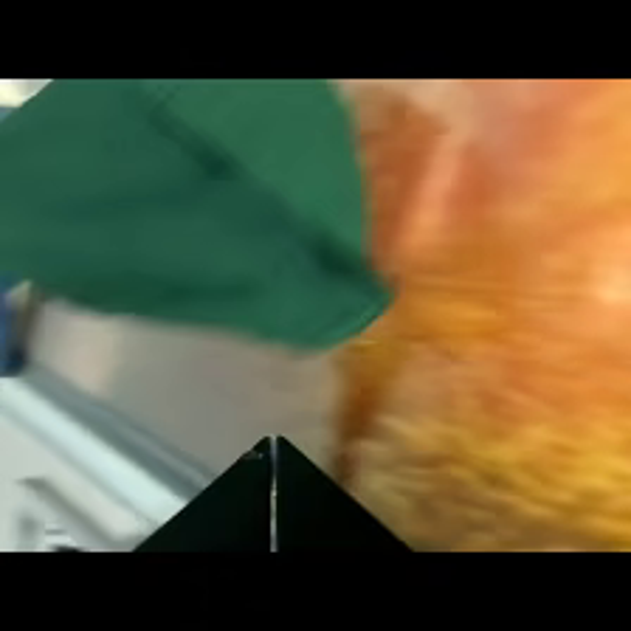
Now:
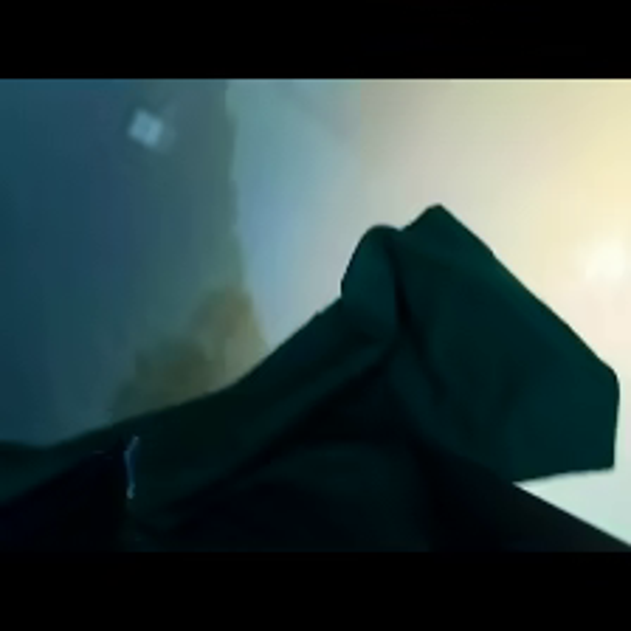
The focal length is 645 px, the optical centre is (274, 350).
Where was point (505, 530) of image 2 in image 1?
on the gripper
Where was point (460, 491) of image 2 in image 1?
on the gripper
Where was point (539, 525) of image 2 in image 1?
on the gripper
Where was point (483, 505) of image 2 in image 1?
on the gripper
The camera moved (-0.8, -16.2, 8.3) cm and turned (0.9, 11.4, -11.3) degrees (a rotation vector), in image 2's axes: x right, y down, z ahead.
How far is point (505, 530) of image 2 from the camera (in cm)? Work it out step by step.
In image 1: it moves with the camera, so can't triangulate
Depth ≈ 13.6 cm
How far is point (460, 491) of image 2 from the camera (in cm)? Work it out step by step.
In image 1: it moves with the camera, so can't triangulate
Depth ≈ 15.8 cm
